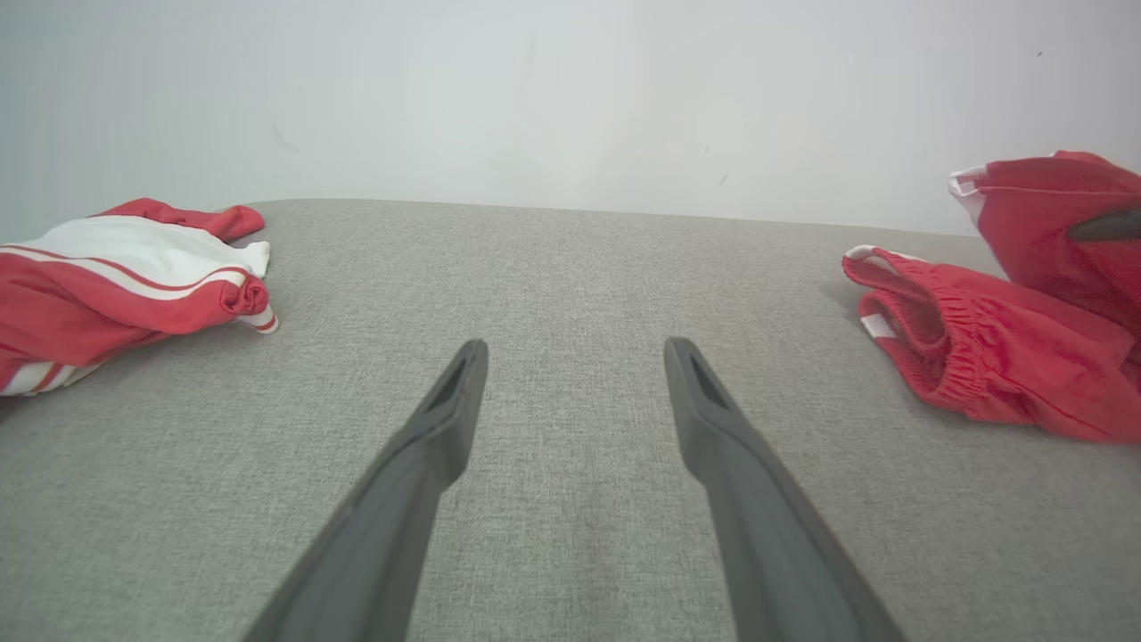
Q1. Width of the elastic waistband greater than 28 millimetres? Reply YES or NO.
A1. YES

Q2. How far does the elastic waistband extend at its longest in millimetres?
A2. 109 millimetres

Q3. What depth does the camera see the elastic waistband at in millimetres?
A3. 239 millimetres

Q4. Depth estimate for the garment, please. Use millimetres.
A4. 212 millimetres

